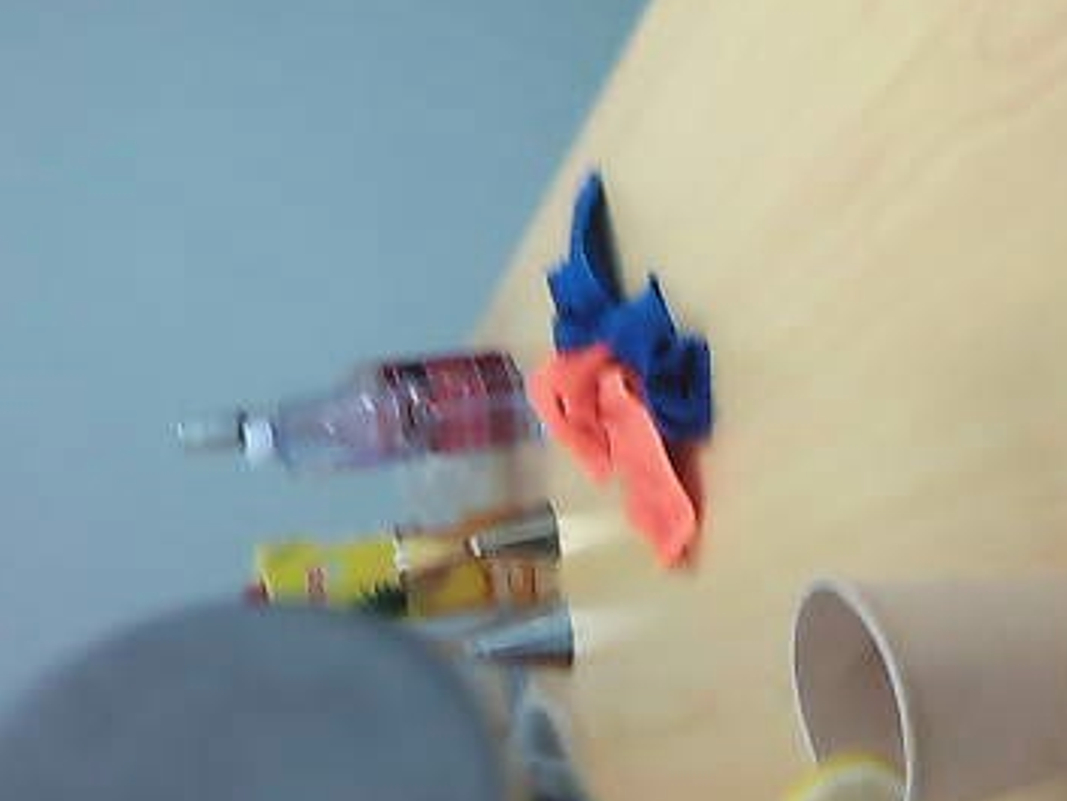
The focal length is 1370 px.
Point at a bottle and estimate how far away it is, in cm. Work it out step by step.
Pixel: (424, 403)
Edges: (350, 382), (361, 466)
Size in pixels = √((361 - 350)² + (466 - 382)²) = 85 px
Real size ≈ 7.0 cm
Depth = focal length × real size / size in pixels = 1370 × 7.0 / 85 = 112.8 cm
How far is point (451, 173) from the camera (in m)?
2.251
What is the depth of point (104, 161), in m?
2.088
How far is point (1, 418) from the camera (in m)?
1.895
